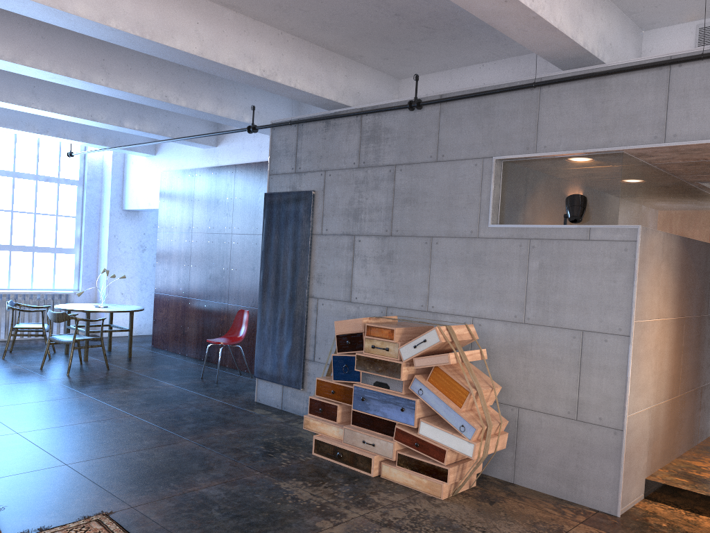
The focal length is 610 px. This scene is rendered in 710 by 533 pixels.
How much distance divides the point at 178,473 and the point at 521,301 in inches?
121

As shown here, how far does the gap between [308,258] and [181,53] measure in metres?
2.45

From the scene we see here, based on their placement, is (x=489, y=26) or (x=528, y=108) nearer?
(x=528, y=108)

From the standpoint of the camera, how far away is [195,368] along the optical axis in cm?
925

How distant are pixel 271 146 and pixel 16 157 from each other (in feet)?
21.3

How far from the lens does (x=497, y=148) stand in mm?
5263

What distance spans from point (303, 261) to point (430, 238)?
175 centimetres

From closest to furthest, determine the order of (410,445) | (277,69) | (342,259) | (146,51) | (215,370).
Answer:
(410,445) → (146,51) → (277,69) → (342,259) → (215,370)

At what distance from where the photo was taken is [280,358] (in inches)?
278

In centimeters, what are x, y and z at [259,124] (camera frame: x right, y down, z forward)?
(-161, -205, 811)

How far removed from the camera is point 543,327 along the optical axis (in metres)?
4.94

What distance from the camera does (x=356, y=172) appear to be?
637 centimetres

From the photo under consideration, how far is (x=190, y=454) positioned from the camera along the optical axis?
5317 millimetres

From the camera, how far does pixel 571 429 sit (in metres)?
4.77

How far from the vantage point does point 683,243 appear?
528 cm

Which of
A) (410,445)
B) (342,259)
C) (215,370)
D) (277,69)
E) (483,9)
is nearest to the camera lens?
(483,9)

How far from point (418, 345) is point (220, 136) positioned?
6471 mm

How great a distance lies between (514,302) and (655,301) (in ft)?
3.58

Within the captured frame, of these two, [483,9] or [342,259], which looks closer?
[483,9]

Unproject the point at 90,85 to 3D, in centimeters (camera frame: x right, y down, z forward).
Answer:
(-312, -208, 658)

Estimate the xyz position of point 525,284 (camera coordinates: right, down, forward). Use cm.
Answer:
(119, 4, 506)

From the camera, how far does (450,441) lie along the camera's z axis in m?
4.63

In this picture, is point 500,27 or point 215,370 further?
point 215,370
